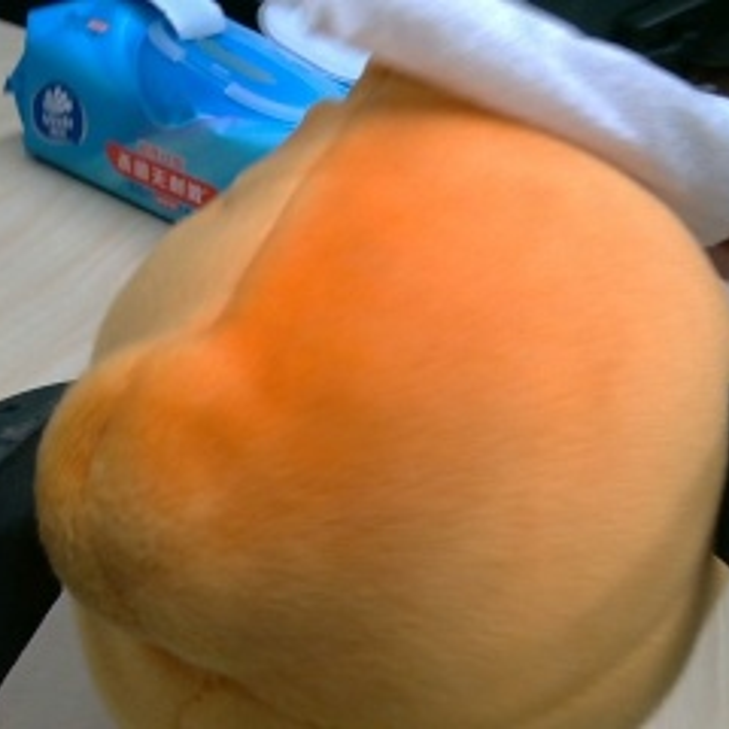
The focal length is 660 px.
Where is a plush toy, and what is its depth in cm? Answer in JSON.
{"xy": [384, 463], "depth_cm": 5.9}
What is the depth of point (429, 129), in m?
0.086
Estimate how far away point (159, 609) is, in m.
0.059
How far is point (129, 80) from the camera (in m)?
0.288
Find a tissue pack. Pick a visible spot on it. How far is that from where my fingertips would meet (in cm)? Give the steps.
Where the fingertips would meet: at (393, 408), depth: about 11.4 cm
Tissue pack: at (156, 110), depth: about 28.3 cm
Forward = object depth - fingertip depth = 28.3 - 11.4 = 16.9 cm
Right of the fingertips: about -8.7 cm
Down from the fingertips: about -11.7 cm
Distance = sqrt(forward^2 + right^2 + down^2) = sqrt(16.9^2 + (-8.7)^2 + (-11.7)^2) = 22.3 cm
